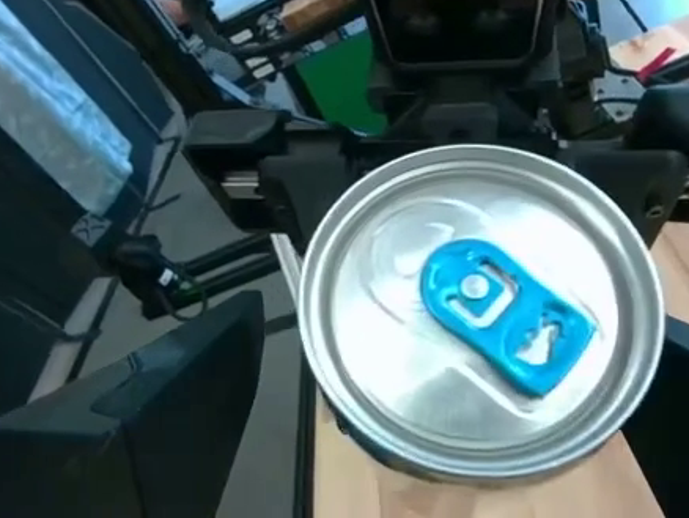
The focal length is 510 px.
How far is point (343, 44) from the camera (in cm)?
153.3
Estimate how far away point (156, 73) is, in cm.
49.5
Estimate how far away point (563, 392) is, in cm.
7.1
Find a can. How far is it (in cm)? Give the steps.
Position in the image: (431, 402)
Edges: (299, 314), (664, 314)
Size in pixels = 664 − 299 = 365 px
True size ≈ 5.4 cm
Depth = focal length × true size ÷ size in pixels = 510 × 5.4 ÷ 365 = 7.5 cm
